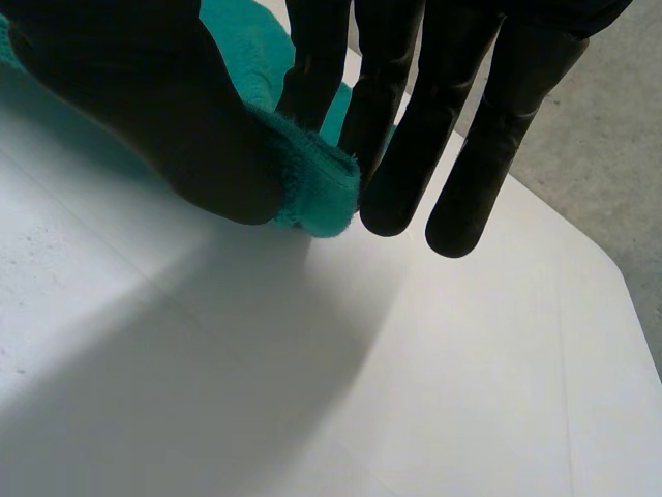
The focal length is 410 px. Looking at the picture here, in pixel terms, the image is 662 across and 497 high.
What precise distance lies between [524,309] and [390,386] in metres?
0.182

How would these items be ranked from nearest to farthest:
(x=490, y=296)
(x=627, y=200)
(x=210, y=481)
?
(x=210, y=481), (x=490, y=296), (x=627, y=200)

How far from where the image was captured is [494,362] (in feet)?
0.826

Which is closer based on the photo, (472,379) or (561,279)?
(472,379)

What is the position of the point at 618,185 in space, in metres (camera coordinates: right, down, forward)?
(0.399, -0.081, 0.554)

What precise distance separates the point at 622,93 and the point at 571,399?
432 millimetres

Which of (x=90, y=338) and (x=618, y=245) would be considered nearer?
(x=90, y=338)

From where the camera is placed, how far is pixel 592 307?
1.342ft

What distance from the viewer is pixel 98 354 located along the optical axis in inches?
5.29

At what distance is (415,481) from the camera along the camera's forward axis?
0.167 meters

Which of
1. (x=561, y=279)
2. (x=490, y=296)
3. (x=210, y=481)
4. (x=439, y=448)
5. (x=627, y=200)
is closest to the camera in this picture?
(x=210, y=481)

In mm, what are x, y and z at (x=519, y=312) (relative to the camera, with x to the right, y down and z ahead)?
(150, 52, 316)

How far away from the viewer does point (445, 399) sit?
0.682 feet

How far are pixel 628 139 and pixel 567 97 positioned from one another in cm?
9.5

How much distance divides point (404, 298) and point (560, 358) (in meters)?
0.146

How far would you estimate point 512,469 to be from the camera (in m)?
0.201

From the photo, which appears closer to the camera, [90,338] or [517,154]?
[90,338]

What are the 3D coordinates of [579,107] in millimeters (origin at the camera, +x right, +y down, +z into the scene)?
(334, -183, 535)

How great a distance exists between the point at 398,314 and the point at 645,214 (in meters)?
0.517

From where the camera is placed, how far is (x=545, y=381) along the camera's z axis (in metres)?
0.269

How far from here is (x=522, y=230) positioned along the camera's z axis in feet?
1.492

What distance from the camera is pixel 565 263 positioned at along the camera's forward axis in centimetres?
45.4

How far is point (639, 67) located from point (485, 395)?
496 millimetres
